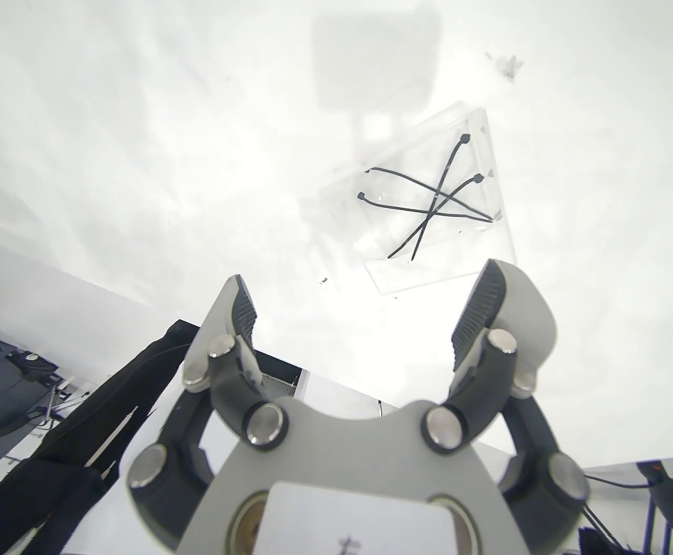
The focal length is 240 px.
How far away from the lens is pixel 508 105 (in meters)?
0.129

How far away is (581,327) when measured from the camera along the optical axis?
0.205m

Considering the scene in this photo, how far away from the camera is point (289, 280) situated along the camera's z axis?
25.2 centimetres

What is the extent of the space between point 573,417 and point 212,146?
48.0 centimetres

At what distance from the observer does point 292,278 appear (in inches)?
9.80

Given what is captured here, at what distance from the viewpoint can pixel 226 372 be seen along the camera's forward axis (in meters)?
0.074

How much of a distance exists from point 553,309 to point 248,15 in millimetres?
299

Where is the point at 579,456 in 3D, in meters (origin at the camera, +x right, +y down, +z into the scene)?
(0.324, 0.288, 0.340)

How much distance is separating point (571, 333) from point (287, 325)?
299 mm

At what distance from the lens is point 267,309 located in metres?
0.293

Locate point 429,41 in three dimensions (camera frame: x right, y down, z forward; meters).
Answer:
(0.038, -0.113, 0.121)

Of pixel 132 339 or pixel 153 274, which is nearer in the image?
pixel 153 274

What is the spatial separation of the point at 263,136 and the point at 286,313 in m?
0.199

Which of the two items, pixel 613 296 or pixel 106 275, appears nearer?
pixel 613 296

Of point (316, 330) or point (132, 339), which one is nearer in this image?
point (316, 330)

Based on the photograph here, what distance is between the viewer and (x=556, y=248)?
0.170 metres

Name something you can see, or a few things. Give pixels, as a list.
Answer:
- shallow clear tray (462, 203)

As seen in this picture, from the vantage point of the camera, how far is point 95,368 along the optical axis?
8.965 feet
